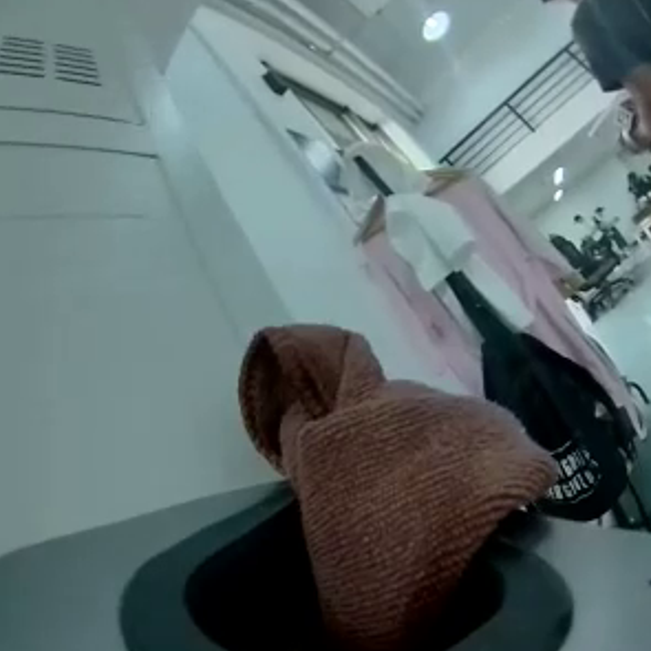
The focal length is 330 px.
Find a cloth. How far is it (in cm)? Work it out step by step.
Location: (431, 239)
Edges: (423, 288), (476, 248)
Apparent size = √((476 − 423)² + (288 − 248)²) = 66 px
True size ≈ 15.7 cm
Distance from the camera = focal length × true size ÷ apparent size = 330 × 15.7 ÷ 66 = 78.5 cm
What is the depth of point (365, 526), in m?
0.068
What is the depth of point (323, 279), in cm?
102.6
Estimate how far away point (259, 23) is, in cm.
307.7
